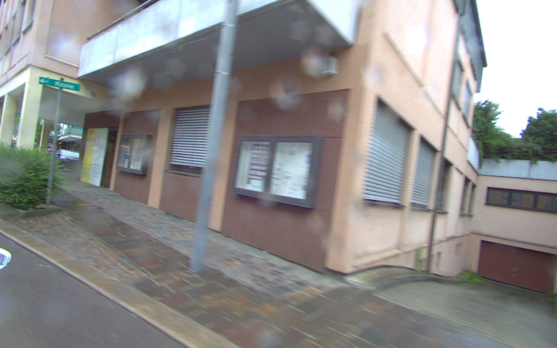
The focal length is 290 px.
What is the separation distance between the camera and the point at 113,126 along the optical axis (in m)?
10.9

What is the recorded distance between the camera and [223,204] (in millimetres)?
6439

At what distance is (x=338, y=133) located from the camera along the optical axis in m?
4.80

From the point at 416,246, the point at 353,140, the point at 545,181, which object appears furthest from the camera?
the point at 545,181

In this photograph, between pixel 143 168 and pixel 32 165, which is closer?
pixel 32 165

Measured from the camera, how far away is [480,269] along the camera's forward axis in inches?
683

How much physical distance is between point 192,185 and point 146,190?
2.32m

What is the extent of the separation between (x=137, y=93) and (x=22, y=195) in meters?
4.98

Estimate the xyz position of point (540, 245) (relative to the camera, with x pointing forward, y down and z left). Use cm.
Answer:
(1555, 331, -1418)

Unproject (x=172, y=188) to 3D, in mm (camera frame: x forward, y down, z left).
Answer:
(7884, 193, 2943)

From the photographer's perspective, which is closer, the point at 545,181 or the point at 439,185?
the point at 439,185

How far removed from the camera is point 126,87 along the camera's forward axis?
31.0 ft

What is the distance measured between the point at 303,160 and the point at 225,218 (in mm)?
2287

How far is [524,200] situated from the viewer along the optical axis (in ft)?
66.1

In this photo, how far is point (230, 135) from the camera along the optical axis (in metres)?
6.51

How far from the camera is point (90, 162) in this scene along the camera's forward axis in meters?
12.4

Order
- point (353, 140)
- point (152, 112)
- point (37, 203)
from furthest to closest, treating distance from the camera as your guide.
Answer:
1. point (152, 112)
2. point (37, 203)
3. point (353, 140)

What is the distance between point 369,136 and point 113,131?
10313 mm

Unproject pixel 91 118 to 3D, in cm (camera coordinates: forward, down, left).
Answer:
(1255, -267, 827)

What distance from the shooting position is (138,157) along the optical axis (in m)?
9.50

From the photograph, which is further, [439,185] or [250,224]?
[439,185]

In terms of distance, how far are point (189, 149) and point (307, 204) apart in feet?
14.1

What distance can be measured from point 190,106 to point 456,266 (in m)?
14.0
